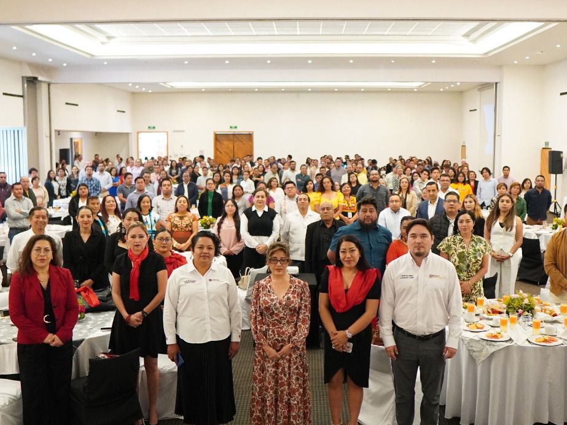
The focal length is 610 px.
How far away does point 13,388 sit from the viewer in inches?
173

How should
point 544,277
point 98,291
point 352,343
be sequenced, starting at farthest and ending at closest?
point 544,277 > point 98,291 > point 352,343

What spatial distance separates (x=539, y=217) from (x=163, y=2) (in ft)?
25.0

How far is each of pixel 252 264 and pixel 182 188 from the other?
4914 millimetres

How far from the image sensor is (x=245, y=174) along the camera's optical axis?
517 inches

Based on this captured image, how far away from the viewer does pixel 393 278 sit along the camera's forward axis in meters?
4.07

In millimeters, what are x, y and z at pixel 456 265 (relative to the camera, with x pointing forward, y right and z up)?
(5415, 1552, -472)

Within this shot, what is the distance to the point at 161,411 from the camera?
4893mm

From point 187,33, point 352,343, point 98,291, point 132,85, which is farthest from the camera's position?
point 132,85

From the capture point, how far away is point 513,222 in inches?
273

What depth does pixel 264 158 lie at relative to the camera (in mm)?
25102

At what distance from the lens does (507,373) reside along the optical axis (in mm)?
4386

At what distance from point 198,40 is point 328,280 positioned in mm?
13434

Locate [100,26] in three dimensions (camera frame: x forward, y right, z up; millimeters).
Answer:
(14705, -4384, 4455)

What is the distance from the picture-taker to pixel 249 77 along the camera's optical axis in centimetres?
1805

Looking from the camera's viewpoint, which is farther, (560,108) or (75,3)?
(560,108)

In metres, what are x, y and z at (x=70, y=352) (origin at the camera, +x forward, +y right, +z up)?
(4.25, -1.48, -0.97)

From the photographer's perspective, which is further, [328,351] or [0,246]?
[0,246]

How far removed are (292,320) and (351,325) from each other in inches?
15.7

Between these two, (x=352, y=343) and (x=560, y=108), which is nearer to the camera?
(x=352, y=343)

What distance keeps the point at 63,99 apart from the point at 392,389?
17.5m

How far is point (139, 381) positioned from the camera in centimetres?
470

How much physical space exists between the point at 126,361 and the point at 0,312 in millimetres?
1519
